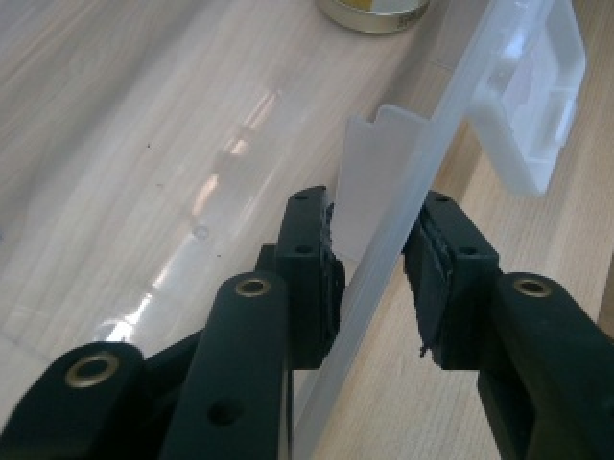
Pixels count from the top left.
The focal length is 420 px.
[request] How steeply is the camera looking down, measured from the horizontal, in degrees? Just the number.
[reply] 69
